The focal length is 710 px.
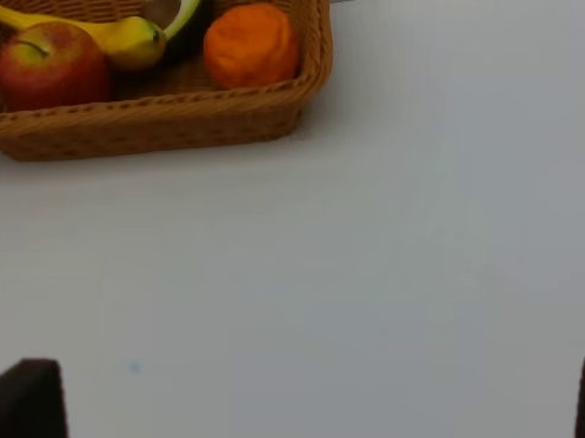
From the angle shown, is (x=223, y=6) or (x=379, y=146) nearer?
(x=379, y=146)

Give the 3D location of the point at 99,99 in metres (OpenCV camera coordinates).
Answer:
(-0.143, -0.089, 0.531)

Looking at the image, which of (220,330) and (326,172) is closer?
(220,330)

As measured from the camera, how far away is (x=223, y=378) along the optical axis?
415 millimetres

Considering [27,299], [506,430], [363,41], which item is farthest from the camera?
[363,41]

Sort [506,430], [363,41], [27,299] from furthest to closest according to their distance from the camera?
[363,41], [27,299], [506,430]

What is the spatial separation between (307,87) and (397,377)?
0.659 feet

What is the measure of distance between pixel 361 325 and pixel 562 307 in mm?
117

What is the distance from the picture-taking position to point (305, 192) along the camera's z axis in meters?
0.505

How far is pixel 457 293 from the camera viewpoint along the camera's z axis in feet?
1.422

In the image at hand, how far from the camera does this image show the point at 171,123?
1.656 ft

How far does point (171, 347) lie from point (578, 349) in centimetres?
23.6

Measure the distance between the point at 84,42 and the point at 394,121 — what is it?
236 millimetres

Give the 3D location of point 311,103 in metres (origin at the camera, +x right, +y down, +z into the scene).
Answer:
(0.015, -0.093, 0.570)

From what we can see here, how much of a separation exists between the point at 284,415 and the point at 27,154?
0.955 feet

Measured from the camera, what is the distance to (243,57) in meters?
0.517

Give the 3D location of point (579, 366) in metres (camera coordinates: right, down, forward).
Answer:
(0.158, 0.081, 0.392)

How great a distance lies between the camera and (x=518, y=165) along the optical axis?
0.497 metres

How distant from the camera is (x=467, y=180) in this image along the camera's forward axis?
0.493 meters

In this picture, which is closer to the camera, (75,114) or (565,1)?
(75,114)

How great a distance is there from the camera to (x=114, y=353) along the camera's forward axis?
1.432ft

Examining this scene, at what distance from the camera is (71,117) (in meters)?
0.487

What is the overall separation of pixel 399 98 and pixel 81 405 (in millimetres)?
323
